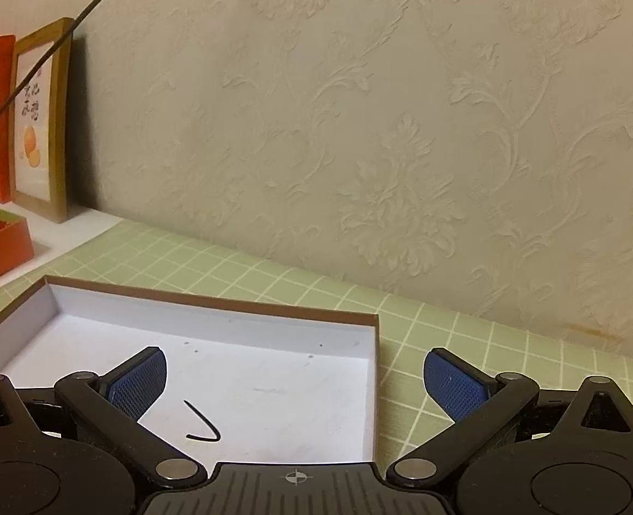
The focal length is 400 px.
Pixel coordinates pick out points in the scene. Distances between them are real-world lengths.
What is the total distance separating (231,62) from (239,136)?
3.59 inches

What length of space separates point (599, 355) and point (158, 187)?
1.974ft

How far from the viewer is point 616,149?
11.13 inches

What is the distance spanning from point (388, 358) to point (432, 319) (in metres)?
0.074

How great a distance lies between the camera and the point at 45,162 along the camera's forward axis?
0.573 meters

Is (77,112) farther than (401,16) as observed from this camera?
Yes

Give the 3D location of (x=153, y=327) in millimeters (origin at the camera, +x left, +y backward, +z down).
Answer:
(150, -350, 65)

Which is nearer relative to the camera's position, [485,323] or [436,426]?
[436,426]

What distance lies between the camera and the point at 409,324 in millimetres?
377

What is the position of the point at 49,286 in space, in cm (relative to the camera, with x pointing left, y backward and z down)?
(27.1, -35.1, 3.1)

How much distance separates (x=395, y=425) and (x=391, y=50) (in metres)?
0.326

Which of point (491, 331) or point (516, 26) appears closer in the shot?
point (516, 26)

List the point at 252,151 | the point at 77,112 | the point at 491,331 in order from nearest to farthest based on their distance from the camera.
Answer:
the point at 491,331 < the point at 252,151 < the point at 77,112

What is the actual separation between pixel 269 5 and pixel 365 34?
0.384 ft

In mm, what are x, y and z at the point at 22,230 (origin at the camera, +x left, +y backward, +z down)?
(398, -448, -36)

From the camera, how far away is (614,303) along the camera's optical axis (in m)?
0.331

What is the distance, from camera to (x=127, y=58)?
499 mm

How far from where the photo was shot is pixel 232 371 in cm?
31.5

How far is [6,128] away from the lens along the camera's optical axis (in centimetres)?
63.9

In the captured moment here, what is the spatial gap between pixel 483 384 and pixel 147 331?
326 millimetres

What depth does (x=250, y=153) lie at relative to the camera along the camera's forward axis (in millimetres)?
468

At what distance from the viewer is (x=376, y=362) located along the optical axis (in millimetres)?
270

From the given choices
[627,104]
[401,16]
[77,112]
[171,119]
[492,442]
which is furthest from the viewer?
[77,112]
